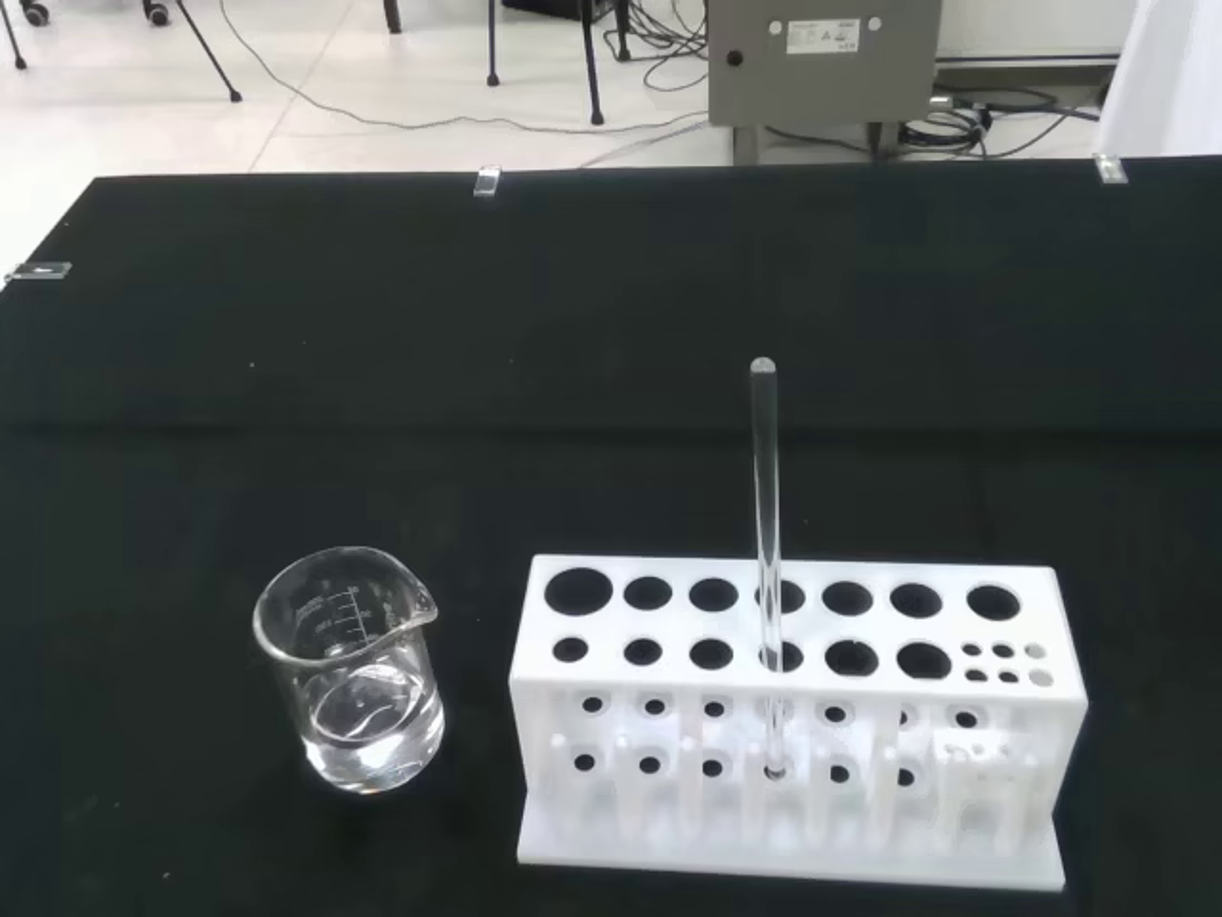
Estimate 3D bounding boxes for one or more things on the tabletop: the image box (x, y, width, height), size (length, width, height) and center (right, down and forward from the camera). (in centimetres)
- clear glass beaker: [254, 546, 191, 247]; [7.0, 6.9, 10.0]; [-11.4, 9.8, 53.4] cm

